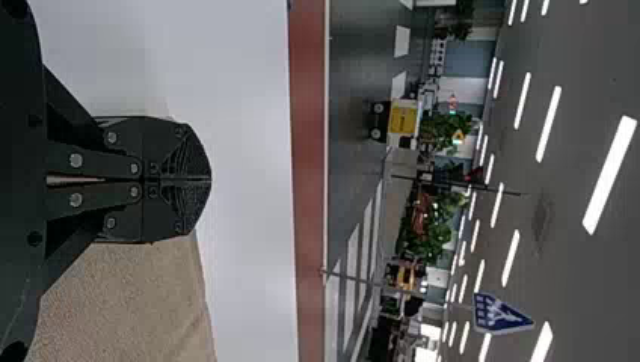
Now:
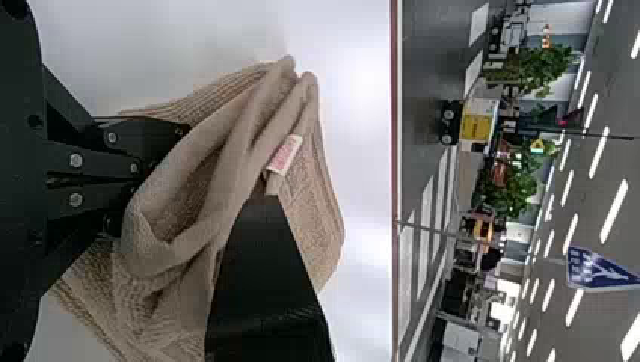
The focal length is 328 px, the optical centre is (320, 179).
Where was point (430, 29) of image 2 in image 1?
[355, 90]
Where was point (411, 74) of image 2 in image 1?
[337, 129]
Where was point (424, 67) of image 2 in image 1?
[350, 123]
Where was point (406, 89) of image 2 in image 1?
[332, 143]
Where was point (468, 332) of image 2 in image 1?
out of view
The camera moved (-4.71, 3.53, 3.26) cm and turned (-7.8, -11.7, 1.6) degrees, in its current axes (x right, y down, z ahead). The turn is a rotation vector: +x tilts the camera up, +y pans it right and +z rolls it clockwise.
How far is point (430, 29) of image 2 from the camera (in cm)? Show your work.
Same point in image 1: (355, 90)
Lens distortion: small
Corrected for the turn = (355, 90) rotated by (7.8, 11.7, -1.6) degrees = (425, 32)
Disparity in x = 425 - 430 = -5 px, too small to triangulate
Depth by eye ≈ 326.2 cm
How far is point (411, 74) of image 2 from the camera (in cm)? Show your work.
Same point in image 1: (337, 129)
Lens distortion: small
Corrected for the turn = (337, 129) rotated by (7.8, 11.7, -1.6) degrees = (405, 78)
Disparity in x = 405 - 411 = -6 px, too small to triangulate
Depth by eye ≈ 301.0 cm
